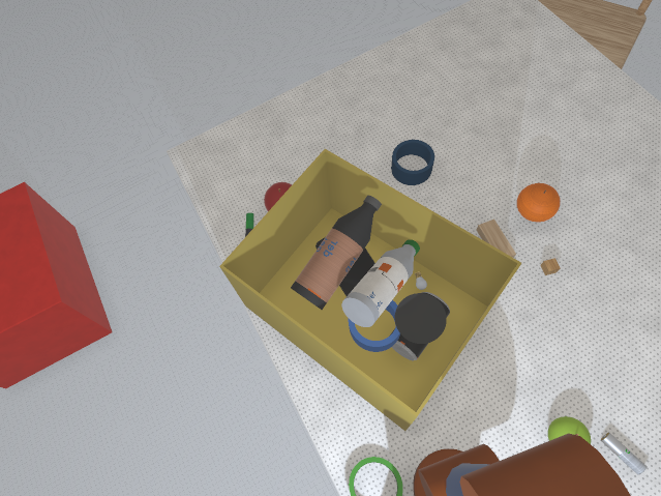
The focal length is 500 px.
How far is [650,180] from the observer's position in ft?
3.693

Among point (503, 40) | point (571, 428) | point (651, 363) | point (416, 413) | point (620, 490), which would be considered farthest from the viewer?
point (503, 40)

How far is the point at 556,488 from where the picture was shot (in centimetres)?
42.0

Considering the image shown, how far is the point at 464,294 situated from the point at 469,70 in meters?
0.602

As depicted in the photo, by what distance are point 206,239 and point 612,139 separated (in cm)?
156.3

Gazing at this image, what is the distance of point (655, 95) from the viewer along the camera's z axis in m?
2.351

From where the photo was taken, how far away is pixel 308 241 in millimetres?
1107

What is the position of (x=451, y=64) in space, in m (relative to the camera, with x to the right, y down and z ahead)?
(0.308, -0.468, 1.300)

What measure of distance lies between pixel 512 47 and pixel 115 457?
187.6 centimetres

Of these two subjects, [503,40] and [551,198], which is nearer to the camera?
[551,198]

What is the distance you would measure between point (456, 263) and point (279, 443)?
1.161 metres

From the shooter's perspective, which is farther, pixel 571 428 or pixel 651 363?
pixel 651 363

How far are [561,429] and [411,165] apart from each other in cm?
61.6

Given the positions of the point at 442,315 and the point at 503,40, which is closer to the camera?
the point at 442,315

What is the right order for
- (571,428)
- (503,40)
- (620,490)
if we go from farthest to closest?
(503,40)
(571,428)
(620,490)

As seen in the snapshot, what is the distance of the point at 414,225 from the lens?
95.0 centimetres

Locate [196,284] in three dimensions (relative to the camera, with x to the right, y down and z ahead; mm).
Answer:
(-573, 154, 2088)

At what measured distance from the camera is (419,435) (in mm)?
931

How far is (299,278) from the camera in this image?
2.817 feet

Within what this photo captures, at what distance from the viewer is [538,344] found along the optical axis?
0.991m

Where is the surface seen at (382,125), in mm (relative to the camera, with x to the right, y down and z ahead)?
(125, -299, 1233)

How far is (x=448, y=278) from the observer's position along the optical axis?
3.400 feet

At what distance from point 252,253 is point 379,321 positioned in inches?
11.65
